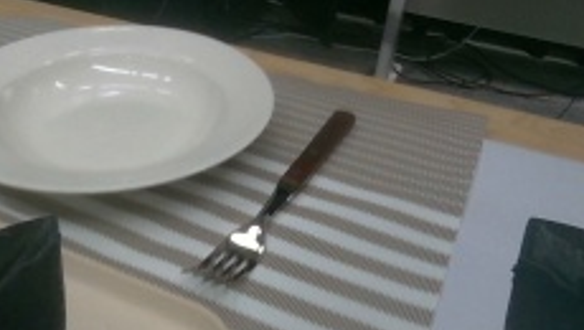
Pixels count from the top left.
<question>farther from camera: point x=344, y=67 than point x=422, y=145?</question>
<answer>yes</answer>
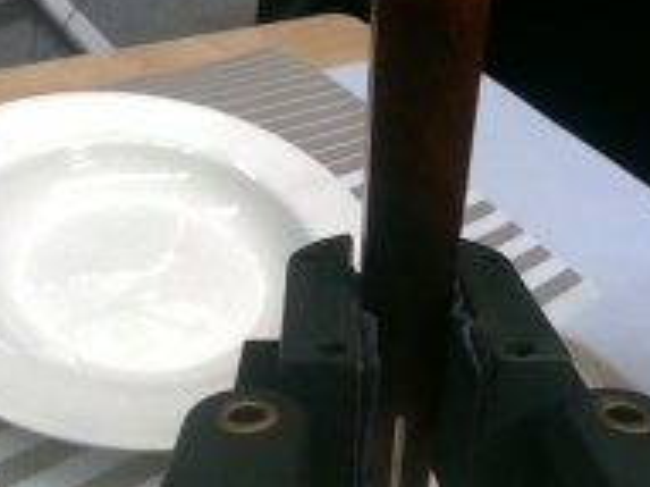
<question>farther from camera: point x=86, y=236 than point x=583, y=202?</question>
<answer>no</answer>
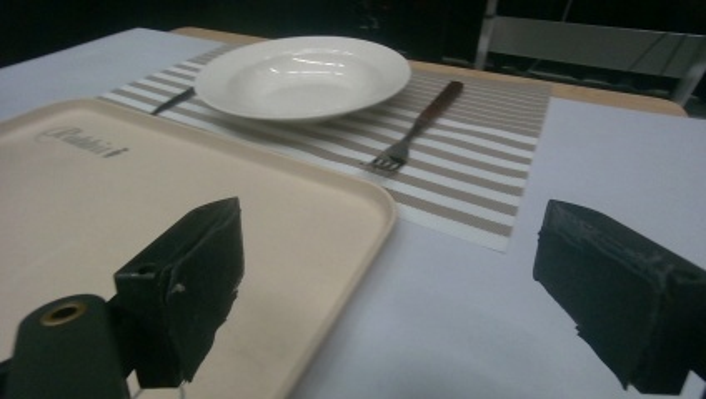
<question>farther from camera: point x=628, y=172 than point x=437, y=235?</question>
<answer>yes</answer>
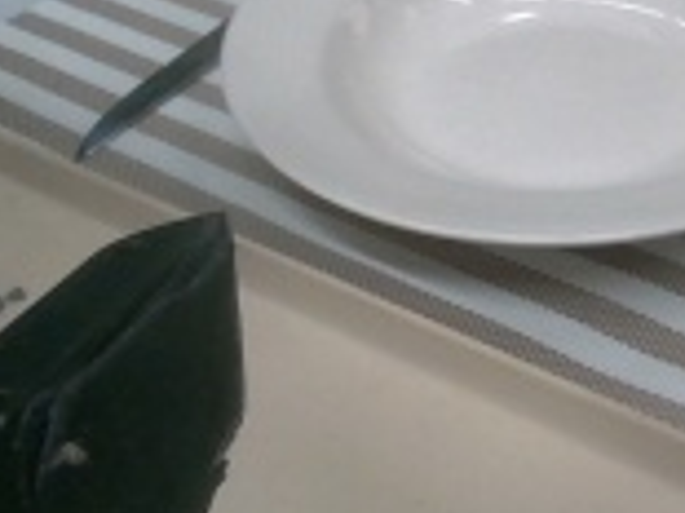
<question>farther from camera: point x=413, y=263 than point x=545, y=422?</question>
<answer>yes</answer>
